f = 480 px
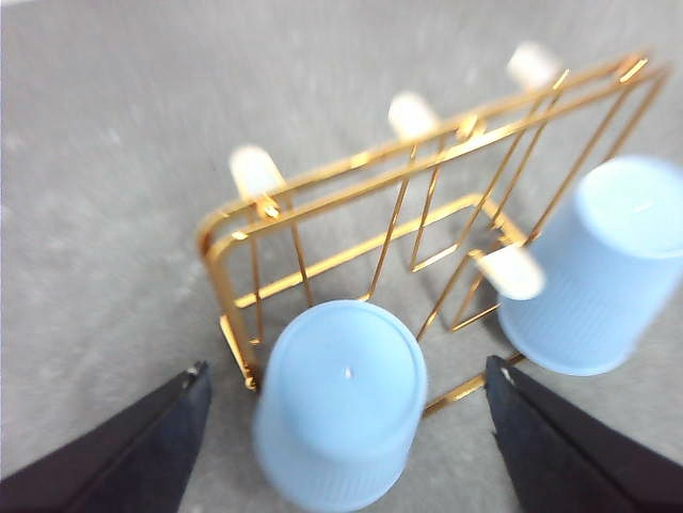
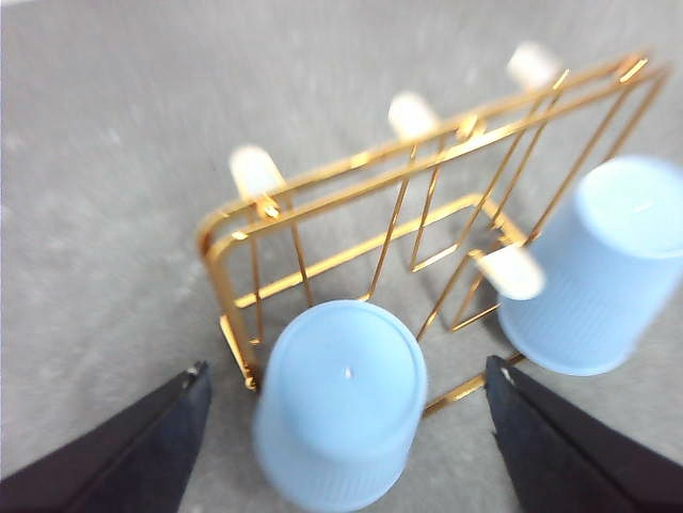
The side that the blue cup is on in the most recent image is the right.
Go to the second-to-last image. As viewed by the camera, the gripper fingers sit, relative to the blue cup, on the left.
